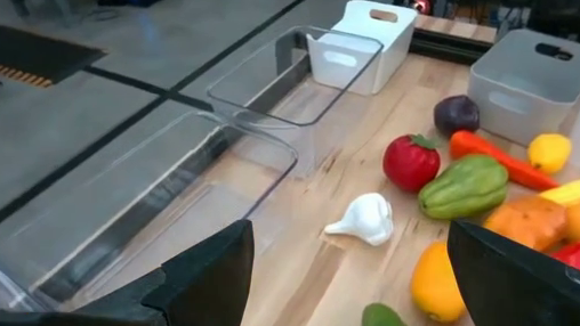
From the camera's point of view, is the point at (354,115) more than 0.26 m away? Answer yes or no. Answer: Yes
How far is the point at (46,25) from where the picture was taken? Answer: Around 3.117 m
Depth of the point at (123,40) from the viewer? Answer: Around 2.857 m
Where along the depth axis is the point at (278,233), counting from the camera? Answer: Around 0.426 m
